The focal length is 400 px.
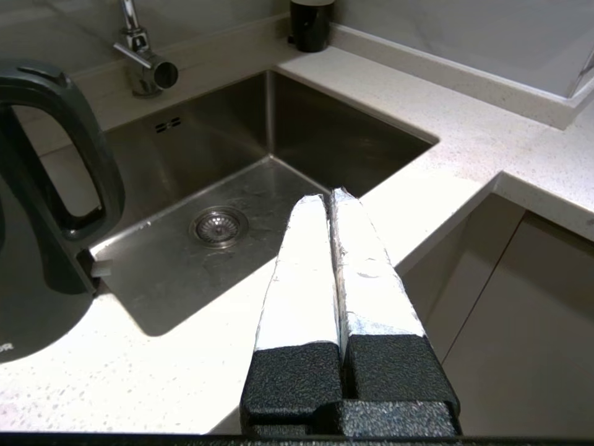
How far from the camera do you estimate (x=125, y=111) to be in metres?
0.633

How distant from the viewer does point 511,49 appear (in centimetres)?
65.5

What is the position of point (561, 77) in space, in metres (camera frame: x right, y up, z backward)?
(0.411, 0.225, -0.627)

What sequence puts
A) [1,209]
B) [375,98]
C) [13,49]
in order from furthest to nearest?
[375,98], [13,49], [1,209]

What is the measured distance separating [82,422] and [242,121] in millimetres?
616

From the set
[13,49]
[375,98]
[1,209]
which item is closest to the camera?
[1,209]

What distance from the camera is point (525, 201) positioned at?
1.868 feet

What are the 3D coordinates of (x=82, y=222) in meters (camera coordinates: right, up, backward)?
(-0.186, 0.000, -0.346)

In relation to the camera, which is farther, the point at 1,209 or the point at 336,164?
the point at 336,164

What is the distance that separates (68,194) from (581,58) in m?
0.783

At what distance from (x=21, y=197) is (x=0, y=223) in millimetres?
23

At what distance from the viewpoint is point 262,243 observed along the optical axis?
2.419 ft

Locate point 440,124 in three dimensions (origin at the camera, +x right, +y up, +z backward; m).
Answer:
(0.236, 0.162, -0.665)

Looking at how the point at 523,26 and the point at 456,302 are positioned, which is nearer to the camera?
the point at 523,26

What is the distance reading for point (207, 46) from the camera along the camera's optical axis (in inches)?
30.60

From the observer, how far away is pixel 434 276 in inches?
26.38

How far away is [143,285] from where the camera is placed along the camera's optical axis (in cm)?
65.2

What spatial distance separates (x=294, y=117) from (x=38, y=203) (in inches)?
23.29

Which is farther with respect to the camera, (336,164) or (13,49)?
(336,164)

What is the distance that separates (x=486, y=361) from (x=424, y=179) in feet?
1.572

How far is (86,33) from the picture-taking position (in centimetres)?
61.8

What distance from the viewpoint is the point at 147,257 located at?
0.693 m

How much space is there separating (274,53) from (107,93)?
1.145 feet
